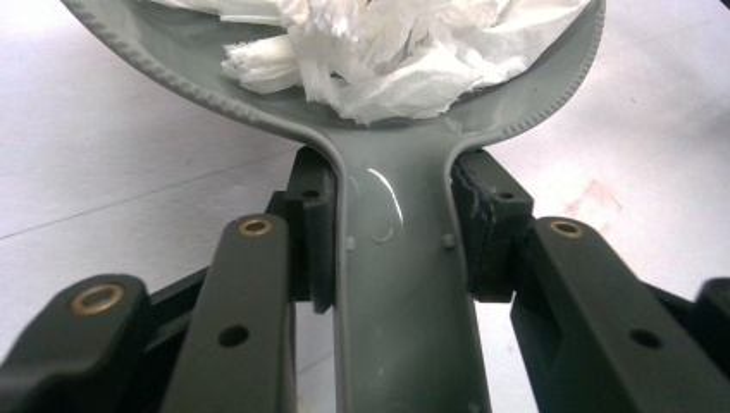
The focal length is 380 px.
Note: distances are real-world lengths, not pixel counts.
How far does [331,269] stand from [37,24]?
0.626 feet

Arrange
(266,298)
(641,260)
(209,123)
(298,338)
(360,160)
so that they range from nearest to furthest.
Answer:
(266,298) < (360,160) < (298,338) < (209,123) < (641,260)

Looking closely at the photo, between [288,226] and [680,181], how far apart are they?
313 mm

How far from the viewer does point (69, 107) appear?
15.8 centimetres

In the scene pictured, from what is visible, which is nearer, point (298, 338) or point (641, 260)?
point (298, 338)

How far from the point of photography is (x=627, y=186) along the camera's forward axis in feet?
0.818

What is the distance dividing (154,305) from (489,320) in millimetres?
151

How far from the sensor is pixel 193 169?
0.538 feet

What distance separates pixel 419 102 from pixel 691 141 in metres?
0.308

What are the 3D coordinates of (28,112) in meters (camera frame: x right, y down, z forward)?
(-0.138, -0.039, 0.152)

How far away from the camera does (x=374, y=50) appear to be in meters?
0.116

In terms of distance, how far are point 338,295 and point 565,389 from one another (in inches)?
1.86

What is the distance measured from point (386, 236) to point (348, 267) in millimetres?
12

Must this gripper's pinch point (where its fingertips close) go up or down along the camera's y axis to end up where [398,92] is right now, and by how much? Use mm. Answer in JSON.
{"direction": "up", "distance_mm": 30}

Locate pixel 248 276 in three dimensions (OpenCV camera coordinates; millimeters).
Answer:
(-20, 12, 65)

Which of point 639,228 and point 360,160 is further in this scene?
point 639,228

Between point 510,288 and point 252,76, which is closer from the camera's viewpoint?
point 510,288

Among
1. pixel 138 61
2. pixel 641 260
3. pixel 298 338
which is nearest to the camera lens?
pixel 138 61

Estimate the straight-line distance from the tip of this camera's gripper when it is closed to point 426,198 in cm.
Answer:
1.6

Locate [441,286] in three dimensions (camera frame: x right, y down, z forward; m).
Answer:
(0.018, 0.019, 0.087)

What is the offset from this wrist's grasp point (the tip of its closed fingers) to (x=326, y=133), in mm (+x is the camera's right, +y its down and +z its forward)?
(-16, -17, 4)

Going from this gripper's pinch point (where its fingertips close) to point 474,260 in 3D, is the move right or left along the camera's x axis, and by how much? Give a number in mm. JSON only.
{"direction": "right", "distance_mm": 21}

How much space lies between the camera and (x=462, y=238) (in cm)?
9.2

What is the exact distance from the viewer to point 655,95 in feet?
1.027

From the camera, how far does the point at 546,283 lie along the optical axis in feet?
0.230

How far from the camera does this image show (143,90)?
0.172 metres

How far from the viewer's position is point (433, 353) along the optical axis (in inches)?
3.17
